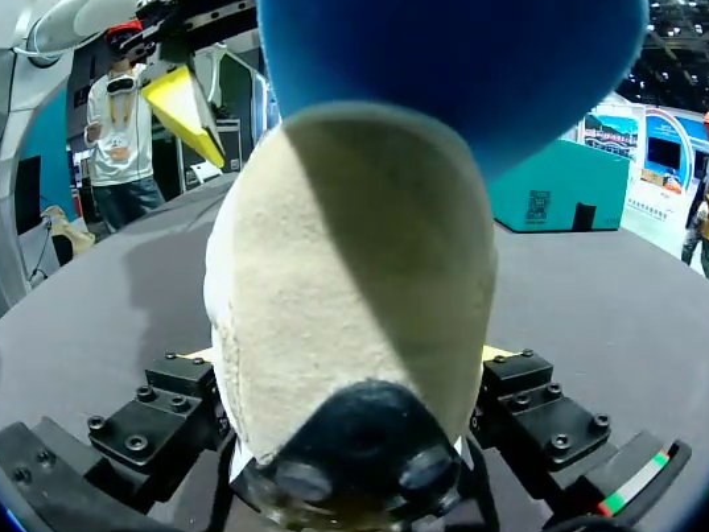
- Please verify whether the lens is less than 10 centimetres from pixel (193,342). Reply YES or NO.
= NO.
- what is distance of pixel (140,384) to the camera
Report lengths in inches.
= 4.6
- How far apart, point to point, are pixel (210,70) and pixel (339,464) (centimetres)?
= 536.8
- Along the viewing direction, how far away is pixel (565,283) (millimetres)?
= 216
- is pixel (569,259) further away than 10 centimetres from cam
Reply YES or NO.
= YES.
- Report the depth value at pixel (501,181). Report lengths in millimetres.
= 361
